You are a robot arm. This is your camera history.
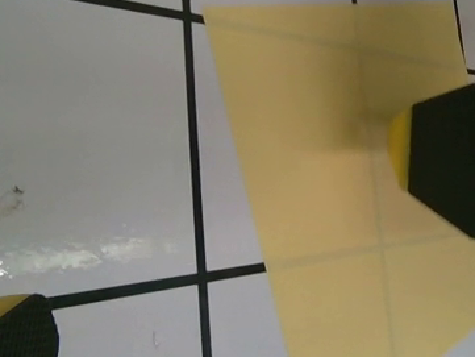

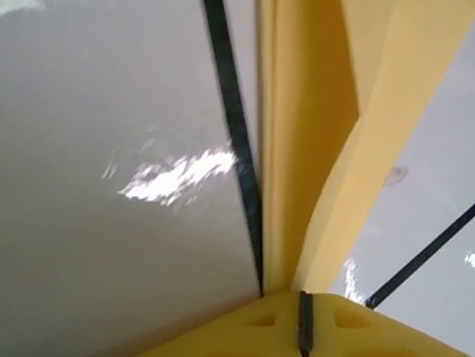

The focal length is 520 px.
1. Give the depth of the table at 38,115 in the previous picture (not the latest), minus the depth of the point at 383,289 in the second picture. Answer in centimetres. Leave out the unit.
5
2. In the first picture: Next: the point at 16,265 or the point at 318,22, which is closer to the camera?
point at 16,265
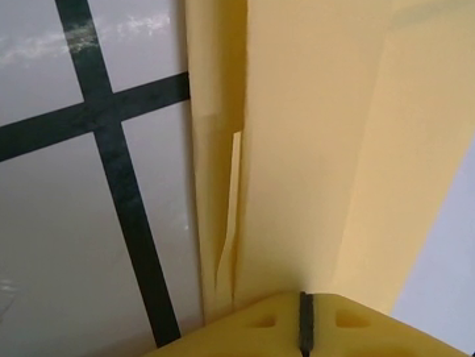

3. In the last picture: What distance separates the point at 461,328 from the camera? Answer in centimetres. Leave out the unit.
14
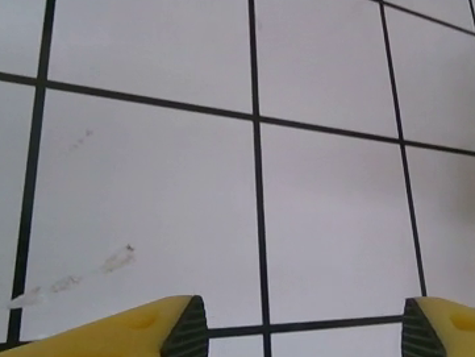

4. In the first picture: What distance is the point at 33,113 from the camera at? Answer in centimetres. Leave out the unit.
17
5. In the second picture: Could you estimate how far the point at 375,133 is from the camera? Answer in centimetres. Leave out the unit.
10
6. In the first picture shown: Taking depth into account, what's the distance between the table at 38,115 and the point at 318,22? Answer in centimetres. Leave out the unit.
14
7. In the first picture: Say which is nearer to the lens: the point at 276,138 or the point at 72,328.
point at 72,328
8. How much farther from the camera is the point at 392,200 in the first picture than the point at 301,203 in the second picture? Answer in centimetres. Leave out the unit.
17
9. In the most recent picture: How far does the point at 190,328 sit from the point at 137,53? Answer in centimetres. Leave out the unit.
17
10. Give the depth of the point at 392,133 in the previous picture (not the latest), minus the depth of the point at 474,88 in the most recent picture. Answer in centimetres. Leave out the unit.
-25
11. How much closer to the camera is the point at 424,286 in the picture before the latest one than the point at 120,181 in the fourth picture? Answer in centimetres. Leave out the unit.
10
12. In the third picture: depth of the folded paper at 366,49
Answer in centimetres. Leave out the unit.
10
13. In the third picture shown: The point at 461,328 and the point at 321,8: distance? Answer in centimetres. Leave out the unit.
10
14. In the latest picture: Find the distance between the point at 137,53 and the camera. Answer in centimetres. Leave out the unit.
24
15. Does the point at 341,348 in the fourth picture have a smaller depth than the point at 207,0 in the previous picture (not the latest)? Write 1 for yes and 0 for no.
0
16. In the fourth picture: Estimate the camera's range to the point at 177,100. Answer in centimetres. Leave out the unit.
24
